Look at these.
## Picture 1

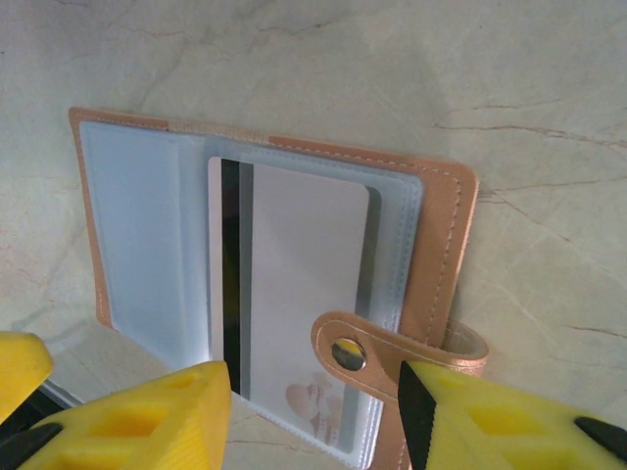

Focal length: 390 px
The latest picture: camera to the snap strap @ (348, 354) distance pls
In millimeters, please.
103 millimetres

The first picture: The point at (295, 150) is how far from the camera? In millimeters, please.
108 millimetres

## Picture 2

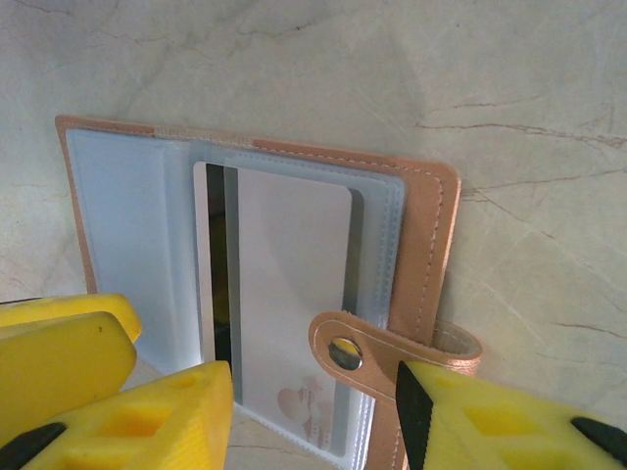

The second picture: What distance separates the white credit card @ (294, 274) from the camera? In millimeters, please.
109 millimetres

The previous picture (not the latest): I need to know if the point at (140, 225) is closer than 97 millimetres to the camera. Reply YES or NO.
NO

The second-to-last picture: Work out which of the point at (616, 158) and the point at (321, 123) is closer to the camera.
The point at (616, 158)

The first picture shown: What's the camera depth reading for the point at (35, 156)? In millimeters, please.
195 millimetres

